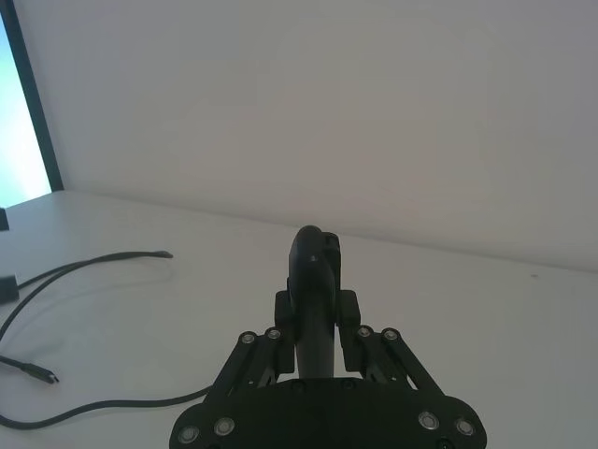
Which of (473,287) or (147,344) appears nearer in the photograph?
(147,344)

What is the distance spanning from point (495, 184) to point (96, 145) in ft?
2.322

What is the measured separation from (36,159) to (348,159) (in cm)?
65.6

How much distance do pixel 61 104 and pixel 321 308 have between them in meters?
0.763

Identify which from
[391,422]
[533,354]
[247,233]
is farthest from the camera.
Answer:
[247,233]

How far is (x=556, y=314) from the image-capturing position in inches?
15.98

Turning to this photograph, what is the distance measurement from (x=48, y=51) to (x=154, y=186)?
29.7 centimetres

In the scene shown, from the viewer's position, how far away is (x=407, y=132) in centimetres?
51.8

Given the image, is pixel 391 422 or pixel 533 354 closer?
pixel 391 422

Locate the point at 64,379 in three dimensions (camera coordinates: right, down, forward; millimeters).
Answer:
(-207, 135, 318)

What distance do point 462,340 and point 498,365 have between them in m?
0.038

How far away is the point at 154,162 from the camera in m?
0.685

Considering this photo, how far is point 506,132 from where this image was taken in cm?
47.8

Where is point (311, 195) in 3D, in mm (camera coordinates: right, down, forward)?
(18, -49, 609)

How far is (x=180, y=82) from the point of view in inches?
23.48

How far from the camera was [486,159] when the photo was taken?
1.639 ft

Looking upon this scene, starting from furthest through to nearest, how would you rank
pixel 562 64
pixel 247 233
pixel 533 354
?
pixel 247 233 → pixel 562 64 → pixel 533 354

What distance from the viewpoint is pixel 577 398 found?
0.308 metres

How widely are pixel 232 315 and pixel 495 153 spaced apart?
40.1 cm

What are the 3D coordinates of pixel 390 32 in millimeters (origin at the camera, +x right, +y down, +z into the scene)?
(116, -249, 472)

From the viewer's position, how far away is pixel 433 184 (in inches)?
21.19

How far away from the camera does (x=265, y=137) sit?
0.591 metres

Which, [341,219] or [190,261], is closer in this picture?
[190,261]
